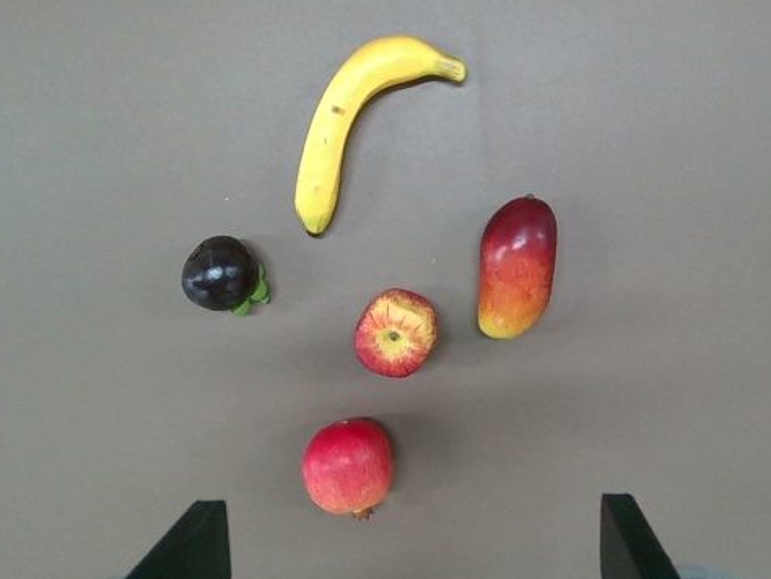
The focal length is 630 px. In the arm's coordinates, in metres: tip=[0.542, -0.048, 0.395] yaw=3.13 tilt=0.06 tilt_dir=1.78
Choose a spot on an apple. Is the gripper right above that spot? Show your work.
Apple: pixel (394, 339)
Spot straight below the gripper: (441, 276)
Offset right in the image: about -0.039 m
Offset up in the image: about -0.041 m
Image right, in the arm's axes = (cos(yaw), sin(yaw)) = (cos(3.13), sin(3.13)) = (-1.000, 0.012)
Image up, in the arm's axes = (-sin(yaw), cos(yaw)) = (-0.012, -1.000)
Move = offset right * image right + offset up * image up = -0.039 * (-1.000, 0.012) + (-0.041) * (-0.012, -1.000) = (0.039, 0.041) m
Target = tip + move = (0.542, -0.048) + (0.039, 0.041) = (0.581, -0.007) m
Distance to move = sqrt(0.039^2 + 0.041^2) = 0.057 m
Lined up (within 0.02 m)? 0.057 >= 0.02, so no
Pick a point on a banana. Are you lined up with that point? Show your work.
Banana: pixel (394, 60)
Spot straight below the gripper: (441, 276)
Offset right in the image: about -0.032 m
Offset up in the image: about 0.181 m
Image right, in the arm's axes = (cos(yaw), sin(yaw)) = (cos(3.13), sin(3.13)) = (-1.000, 0.012)
Image up, in the arm's axes = (-sin(yaw), cos(yaw)) = (-0.012, -1.000)
Move = offset right * image right + offset up * image up = -0.032 * (-1.000, 0.012) + 0.181 * (-0.012, -1.000) = (0.030, -0.181) m
Target = tip + move = (0.542, -0.048) + (0.030, -0.181) = (0.572, -0.229) m
Distance to move = sqrt(0.030^2 + (-0.181)^2) = 0.183 m
Lined up (within 0.02 m)? 0.183 >= 0.02, so no
